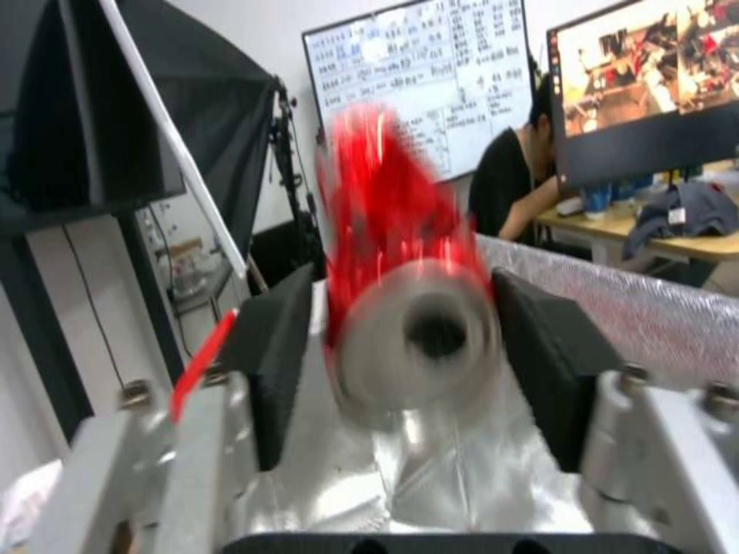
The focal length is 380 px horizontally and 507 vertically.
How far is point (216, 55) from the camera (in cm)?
106.4
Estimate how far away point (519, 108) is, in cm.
250.7
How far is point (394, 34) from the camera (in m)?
2.275
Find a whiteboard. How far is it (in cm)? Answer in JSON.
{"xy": [445, 62], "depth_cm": 235.4}
